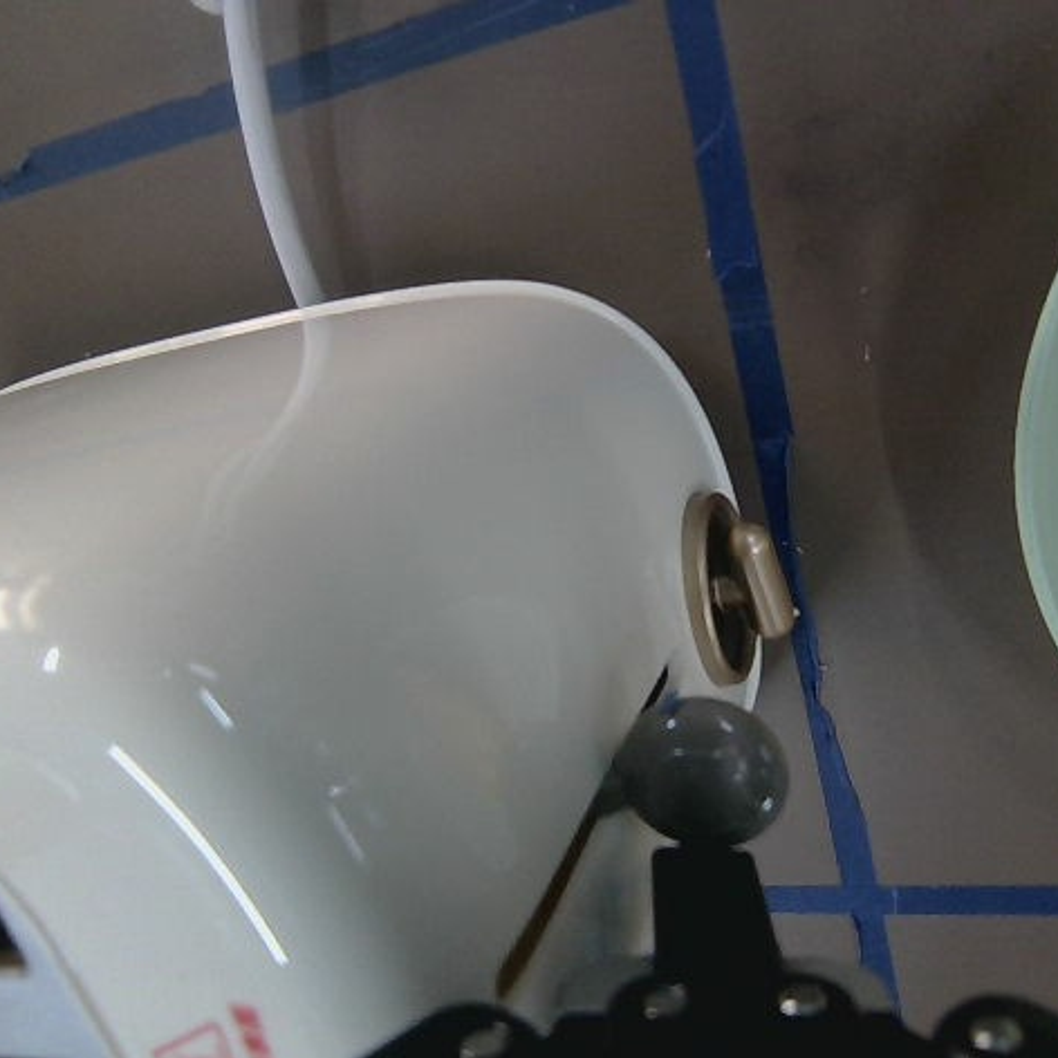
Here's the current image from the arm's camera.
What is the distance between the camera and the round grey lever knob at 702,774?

Roughly 15.9 centimetres.

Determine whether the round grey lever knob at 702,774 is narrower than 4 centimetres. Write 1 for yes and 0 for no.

1

